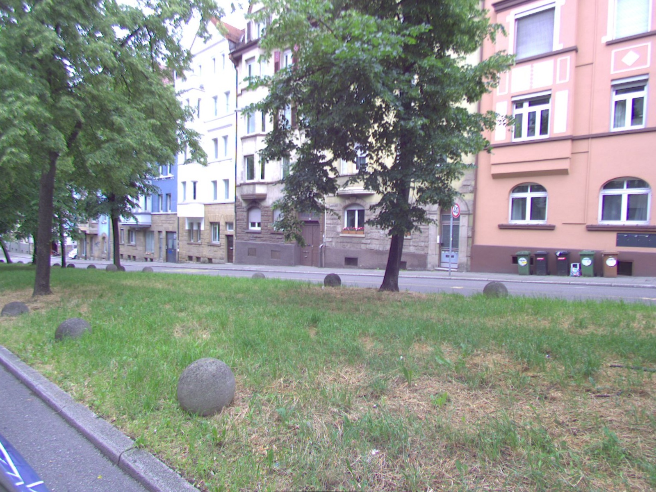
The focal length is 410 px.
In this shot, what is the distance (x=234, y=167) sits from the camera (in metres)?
30.0

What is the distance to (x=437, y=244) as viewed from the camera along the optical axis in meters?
19.3

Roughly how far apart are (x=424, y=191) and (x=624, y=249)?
11193 millimetres

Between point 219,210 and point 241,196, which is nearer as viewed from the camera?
point 241,196

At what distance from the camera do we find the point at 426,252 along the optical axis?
19.7 metres

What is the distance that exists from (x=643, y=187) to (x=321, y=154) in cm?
1270

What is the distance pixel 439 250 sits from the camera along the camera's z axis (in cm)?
1948

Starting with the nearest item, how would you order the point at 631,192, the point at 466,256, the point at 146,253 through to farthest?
the point at 631,192, the point at 466,256, the point at 146,253

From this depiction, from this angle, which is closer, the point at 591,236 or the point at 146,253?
the point at 591,236

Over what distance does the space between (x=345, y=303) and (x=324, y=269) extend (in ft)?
52.5

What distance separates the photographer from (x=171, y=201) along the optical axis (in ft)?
120

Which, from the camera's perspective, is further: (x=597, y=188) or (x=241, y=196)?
(x=241, y=196)

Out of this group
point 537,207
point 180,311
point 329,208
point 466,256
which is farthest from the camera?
point 537,207

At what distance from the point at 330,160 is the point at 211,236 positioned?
25.9m

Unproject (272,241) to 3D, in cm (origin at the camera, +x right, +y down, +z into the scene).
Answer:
(-376, -31, 2738)

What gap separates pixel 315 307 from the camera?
7.29m

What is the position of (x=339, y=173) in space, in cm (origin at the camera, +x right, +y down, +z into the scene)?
(24, -147, 847)

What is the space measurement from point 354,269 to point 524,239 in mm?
8889

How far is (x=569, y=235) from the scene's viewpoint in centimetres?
1559

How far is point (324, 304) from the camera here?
25.0 ft

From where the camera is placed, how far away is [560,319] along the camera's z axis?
5570 millimetres

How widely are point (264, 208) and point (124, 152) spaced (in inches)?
735

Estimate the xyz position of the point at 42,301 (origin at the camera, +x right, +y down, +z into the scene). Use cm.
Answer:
(-708, 132, 1008)
